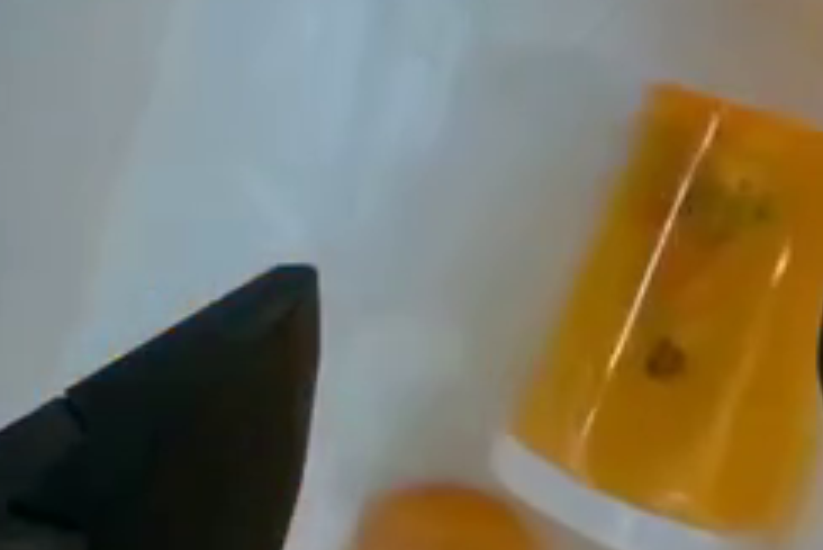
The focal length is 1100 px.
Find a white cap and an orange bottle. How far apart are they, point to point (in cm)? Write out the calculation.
White cap: pixel (635, 531), depth ≈ 19.4 cm
Orange bottle: pixel (656, 450), depth ≈ 18.6 cm
Gap in the image plane ≈ 1.7 cm
Depth gap = 19.4 - 18.6 = 0.8 cm
Total distance = sqrt(gap in the image plane^2 + depth gap^2) = sqrt(1.7^2 + 0.8^2) = 1.9 cm
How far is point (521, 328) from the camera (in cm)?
19.6
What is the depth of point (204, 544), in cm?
7.5
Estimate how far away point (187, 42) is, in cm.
19.4
